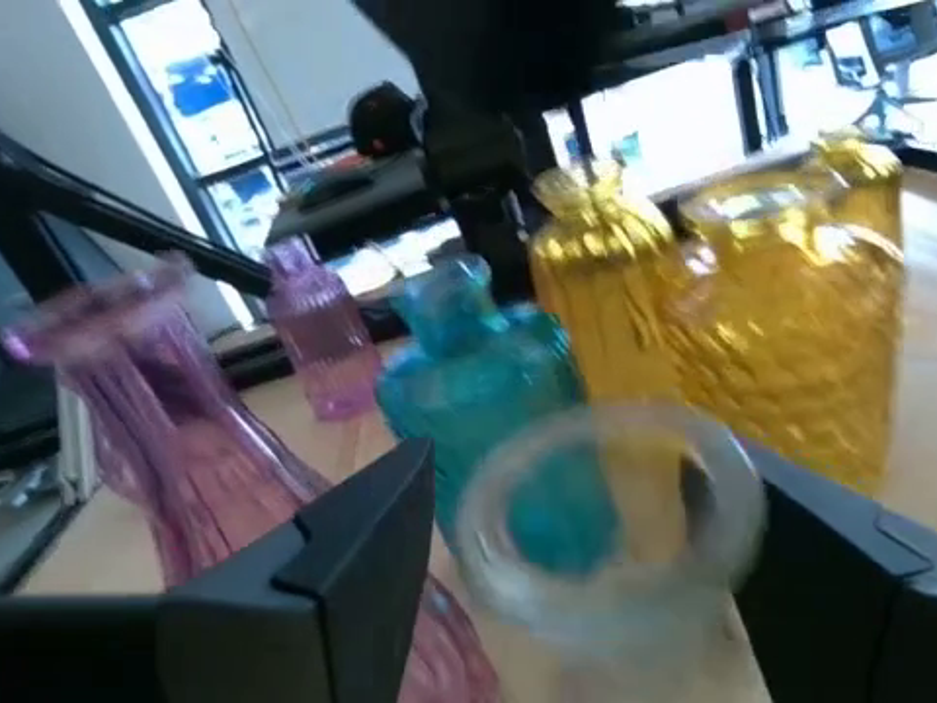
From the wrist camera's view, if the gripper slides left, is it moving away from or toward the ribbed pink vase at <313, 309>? Toward.
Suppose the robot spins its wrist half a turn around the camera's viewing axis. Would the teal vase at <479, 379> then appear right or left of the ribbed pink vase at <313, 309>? Left.
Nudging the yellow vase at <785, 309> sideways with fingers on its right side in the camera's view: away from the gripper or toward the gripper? Toward the gripper.
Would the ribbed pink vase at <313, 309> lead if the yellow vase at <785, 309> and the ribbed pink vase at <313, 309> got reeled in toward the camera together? No.
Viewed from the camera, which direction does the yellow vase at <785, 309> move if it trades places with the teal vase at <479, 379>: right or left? Left.
